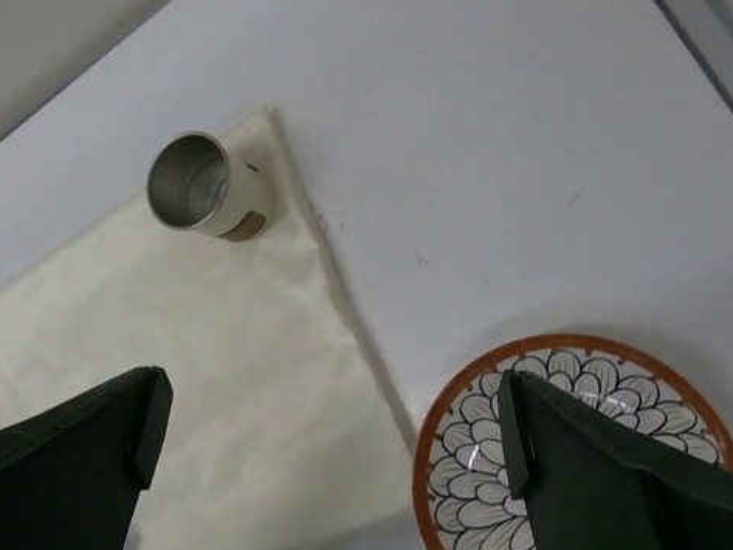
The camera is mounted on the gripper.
> Of the two, the point at <302, 103> and the point at <651, 519>, which one is farther back? Return JSON.
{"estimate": "point at <302, 103>"}
> Need depth of the point at <385, 31> from the camera. (Unit: centimetres) Return JSON.
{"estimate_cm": 51.9}
> What distance is the point at <712, 168> from the camera at, in centimetres? Return JSON.
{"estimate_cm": 41.5}
> Along the viewing direction, how far away is the point at <664, 354>, in centimetres? Return JSON.
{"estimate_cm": 40.8}
> What's the z-distance of the point at <563, 151> from the camera, in centimetres? Return JSON.
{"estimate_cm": 45.3}
> How far back from the lens is the point at <333, 360>, in centimetres? Return JSON.
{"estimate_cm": 49.1}
